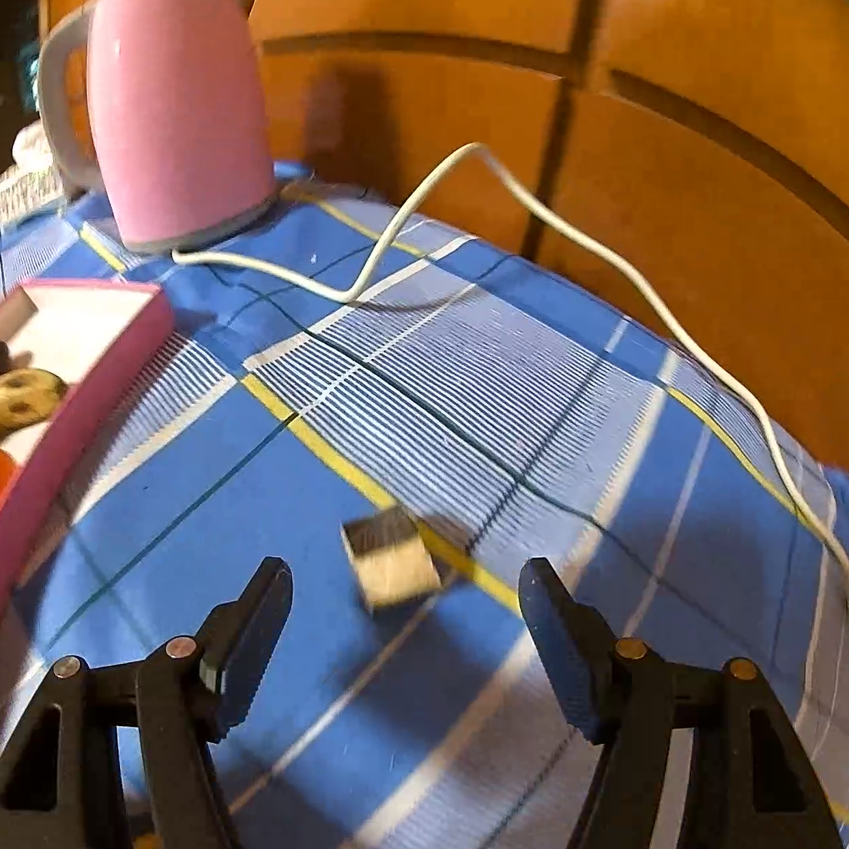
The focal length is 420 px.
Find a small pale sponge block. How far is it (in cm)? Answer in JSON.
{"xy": [388, 557], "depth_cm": 12.7}
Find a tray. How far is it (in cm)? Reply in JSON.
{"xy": [93, 332], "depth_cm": 20.6}
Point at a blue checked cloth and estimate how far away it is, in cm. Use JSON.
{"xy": [499, 400], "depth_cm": 20.1}
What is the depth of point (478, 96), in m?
0.224
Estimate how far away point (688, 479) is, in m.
0.181
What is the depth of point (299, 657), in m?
0.131
